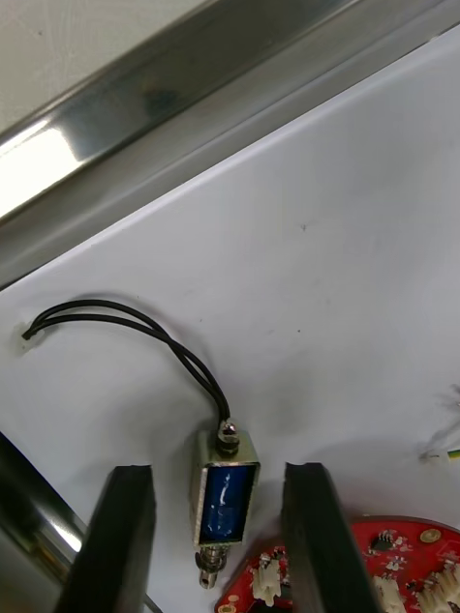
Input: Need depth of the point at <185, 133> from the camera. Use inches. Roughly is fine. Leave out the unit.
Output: 3
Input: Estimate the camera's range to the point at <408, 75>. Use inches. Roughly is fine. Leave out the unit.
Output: 4
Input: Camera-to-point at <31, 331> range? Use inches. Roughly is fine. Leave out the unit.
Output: 4
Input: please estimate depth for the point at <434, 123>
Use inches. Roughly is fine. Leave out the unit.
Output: 4
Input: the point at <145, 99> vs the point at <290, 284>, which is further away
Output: point at <290, 284>
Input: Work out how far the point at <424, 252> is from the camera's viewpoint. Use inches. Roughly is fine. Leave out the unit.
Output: 4
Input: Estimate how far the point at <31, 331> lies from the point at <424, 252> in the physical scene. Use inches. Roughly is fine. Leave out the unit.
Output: 4
